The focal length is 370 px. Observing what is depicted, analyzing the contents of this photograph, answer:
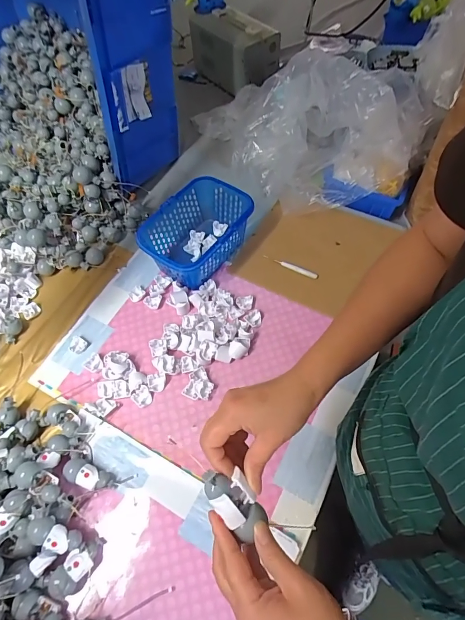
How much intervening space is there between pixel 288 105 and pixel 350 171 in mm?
215

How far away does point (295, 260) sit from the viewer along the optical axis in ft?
2.61

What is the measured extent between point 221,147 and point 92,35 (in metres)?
0.43

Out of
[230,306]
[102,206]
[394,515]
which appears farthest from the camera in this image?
[102,206]

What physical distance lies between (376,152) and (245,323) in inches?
17.02

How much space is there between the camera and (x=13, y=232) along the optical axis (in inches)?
30.34

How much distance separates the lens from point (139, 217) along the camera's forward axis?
836 mm

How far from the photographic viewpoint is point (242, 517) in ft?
1.08

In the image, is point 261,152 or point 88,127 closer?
point 88,127

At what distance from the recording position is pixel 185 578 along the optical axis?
514mm

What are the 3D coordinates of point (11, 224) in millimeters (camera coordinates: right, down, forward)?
(-469, -181, 777)

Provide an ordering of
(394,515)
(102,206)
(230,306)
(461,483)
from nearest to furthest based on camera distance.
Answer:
(461,483), (394,515), (230,306), (102,206)

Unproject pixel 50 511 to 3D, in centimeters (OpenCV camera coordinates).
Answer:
(-26.4, 29.2, 53.0)

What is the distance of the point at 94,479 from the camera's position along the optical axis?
56.1 cm

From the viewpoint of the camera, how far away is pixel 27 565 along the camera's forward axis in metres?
0.50

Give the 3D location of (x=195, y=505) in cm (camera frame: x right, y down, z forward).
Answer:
(-5.6, 29.8, 55.9)

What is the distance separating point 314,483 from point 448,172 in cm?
47.4

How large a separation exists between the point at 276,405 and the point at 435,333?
14.7cm

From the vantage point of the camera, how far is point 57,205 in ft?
2.52

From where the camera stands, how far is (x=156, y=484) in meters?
0.57

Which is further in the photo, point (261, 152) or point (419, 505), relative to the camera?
point (261, 152)

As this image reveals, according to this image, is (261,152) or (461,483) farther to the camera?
(261,152)

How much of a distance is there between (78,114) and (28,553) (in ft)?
2.64
